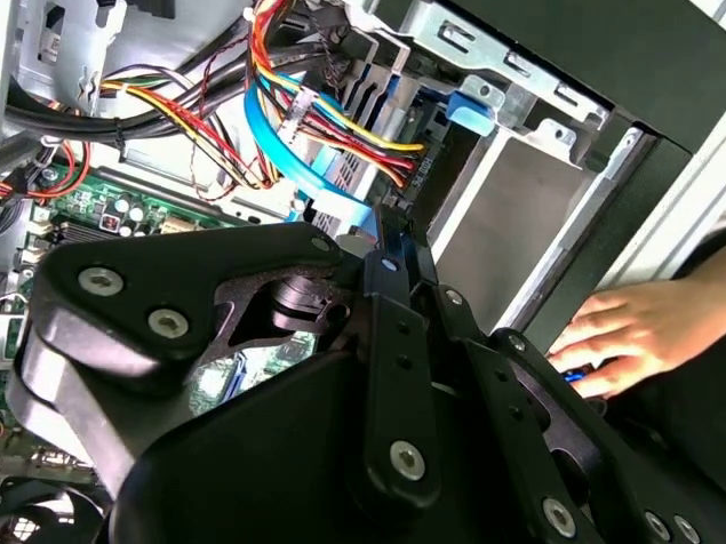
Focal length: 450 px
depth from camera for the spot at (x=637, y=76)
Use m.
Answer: 0.150
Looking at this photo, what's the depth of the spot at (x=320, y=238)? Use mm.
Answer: 115
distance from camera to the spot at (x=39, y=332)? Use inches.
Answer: 2.7
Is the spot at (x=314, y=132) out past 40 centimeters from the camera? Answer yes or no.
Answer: No
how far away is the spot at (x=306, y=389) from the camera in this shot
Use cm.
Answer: 7.8
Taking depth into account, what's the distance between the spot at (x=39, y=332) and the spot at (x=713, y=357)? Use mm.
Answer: 573
